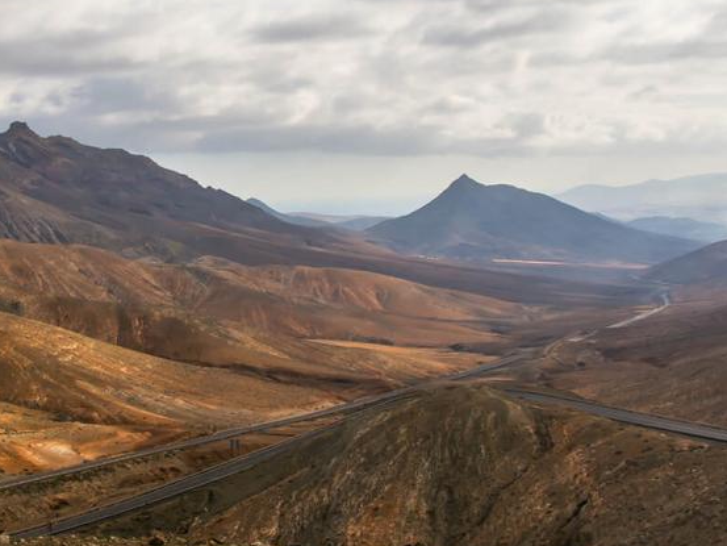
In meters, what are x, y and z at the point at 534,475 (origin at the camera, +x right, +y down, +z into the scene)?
(11.97, 14.83, 72.79)

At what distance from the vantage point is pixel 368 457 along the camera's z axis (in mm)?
78895

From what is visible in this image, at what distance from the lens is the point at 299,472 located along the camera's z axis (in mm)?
80771

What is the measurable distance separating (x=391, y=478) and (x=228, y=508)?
13.4 metres

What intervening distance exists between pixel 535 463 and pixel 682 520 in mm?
18847

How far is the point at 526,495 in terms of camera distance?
231 ft

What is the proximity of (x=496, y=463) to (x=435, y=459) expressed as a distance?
4.79 metres

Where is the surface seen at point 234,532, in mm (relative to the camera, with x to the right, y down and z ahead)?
(-10110, 19589, 71035)

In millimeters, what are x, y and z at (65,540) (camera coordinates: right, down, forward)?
(-8722, 7769, 26424)

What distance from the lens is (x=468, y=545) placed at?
66.7 metres

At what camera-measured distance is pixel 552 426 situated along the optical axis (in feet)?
264

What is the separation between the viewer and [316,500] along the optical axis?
243 ft

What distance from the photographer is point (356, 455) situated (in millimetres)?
79431

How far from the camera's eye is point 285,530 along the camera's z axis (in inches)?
2789

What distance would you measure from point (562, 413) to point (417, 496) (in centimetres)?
1722

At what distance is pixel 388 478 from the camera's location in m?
75.4

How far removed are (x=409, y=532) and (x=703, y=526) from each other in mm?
21617

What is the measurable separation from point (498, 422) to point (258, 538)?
23.0 meters
